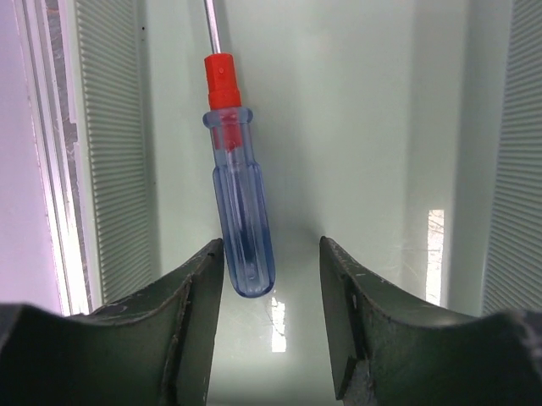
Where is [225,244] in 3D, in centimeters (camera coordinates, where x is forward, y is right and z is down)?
(15.2, -2.3, 1.9)

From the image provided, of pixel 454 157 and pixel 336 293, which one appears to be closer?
pixel 336 293

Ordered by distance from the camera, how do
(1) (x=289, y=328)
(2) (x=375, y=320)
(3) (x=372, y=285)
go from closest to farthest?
(2) (x=375, y=320), (3) (x=372, y=285), (1) (x=289, y=328)

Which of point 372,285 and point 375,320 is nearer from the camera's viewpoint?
point 375,320

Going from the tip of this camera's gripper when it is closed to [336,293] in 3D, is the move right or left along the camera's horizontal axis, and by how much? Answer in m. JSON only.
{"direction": "right", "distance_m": 0.022}

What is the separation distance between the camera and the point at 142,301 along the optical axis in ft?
0.265

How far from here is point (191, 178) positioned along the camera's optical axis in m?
0.160

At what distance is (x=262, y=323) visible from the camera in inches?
6.55

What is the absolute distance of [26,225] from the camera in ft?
1.356

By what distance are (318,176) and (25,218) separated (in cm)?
42.3

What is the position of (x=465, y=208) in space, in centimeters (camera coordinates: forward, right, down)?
(14.8, 8.5, 0.2)

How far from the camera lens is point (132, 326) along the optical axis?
55 millimetres

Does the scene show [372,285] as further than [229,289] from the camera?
No

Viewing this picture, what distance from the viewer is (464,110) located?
14.2 centimetres

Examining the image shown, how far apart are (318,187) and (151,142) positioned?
0.267 feet

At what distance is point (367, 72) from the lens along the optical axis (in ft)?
0.467

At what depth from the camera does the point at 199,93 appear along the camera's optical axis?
154 millimetres

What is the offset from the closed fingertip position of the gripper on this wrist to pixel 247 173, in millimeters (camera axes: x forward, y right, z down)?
(-4, -10, -33)

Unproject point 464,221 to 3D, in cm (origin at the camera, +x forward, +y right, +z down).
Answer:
(14.9, 8.5, 0.8)

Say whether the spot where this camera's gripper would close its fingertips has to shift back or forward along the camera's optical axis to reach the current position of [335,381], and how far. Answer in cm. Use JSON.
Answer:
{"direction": "back", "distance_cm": 3.9}

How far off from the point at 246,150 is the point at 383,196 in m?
0.066

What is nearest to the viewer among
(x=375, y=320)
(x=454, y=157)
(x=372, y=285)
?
(x=375, y=320)

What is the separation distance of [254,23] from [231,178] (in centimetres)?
7.0

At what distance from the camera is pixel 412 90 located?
0.143m

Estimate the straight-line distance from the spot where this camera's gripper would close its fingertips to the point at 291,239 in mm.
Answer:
16

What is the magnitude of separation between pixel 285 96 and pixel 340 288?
91 millimetres

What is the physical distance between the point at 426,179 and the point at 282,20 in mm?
95
